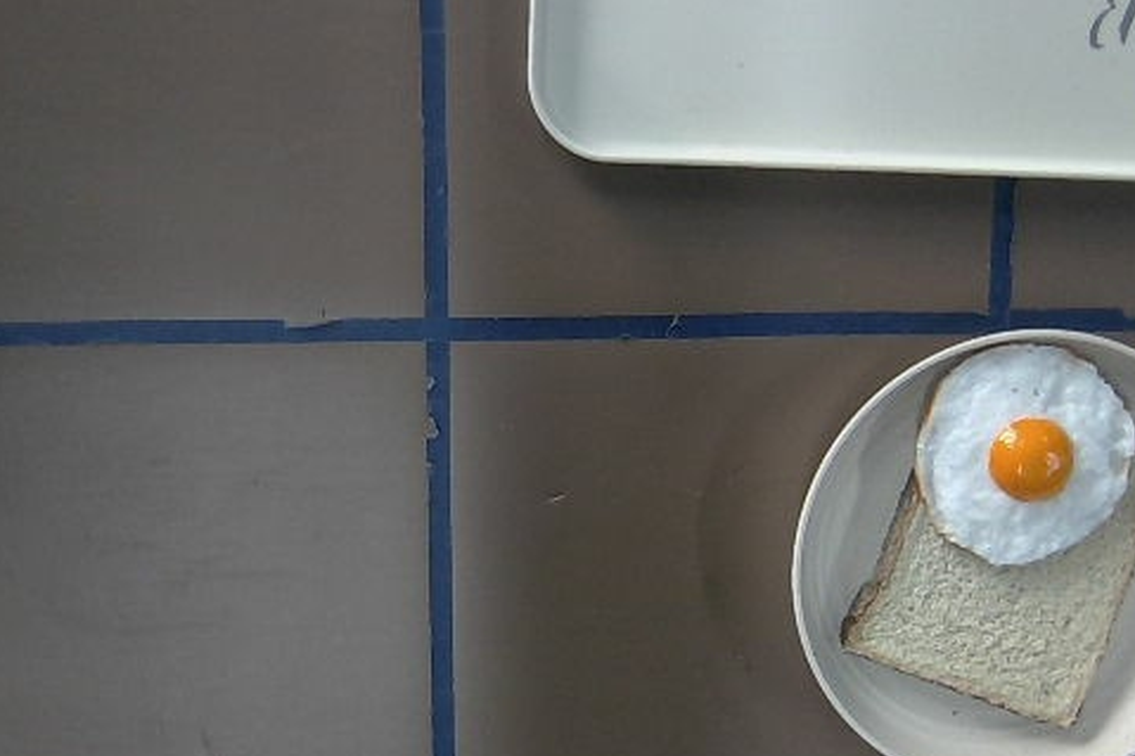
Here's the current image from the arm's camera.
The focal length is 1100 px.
In reality, the orange yolk at (1029, 453) is 3.2 centimetres wide.
